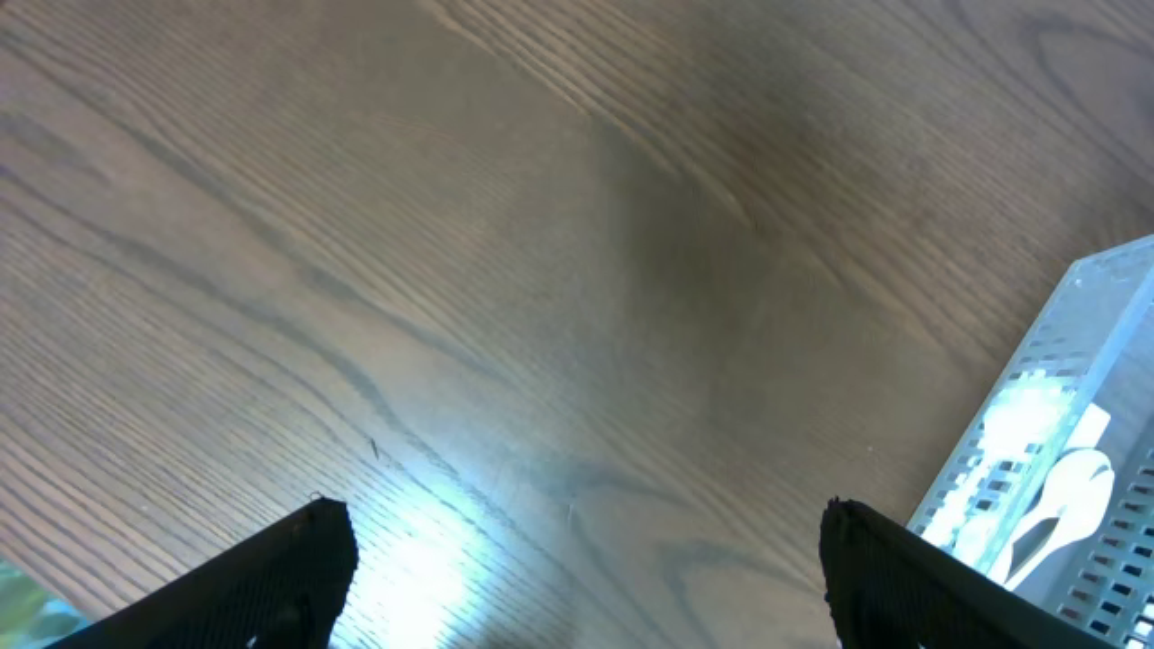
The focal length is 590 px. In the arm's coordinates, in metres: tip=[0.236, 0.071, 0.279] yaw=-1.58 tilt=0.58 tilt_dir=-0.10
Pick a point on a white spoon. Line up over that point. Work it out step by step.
White spoon: pixel (1084, 514)
Where the gripper would land: (551, 432)
Offset right in the picture ≈ 0.346 m
Offset up in the picture ≈ -0.049 m
Picture right, in the arm's axes = (cos(yaw), sin(yaw)) = (cos(-1.58), sin(-1.58)) = (-0.009, -1.000)
Picture up, in the arm's axes = (-sin(yaw), cos(yaw)) = (1.000, -0.009)
Move = offset right × picture right + offset up × picture up = 0.346 × (-0.009, -1.000) + (-0.049) × (1.000, -0.009) = (-0.052, -0.346) m
Target = tip + move = (0.236, 0.071) + (-0.052, -0.346) = (0.184, -0.275) m
Length of the move = √((-0.052)² + (-0.346)²) = 0.350 m
Lined up before the move (within 0.02 m)? 0.350 ≥ 0.02, so no
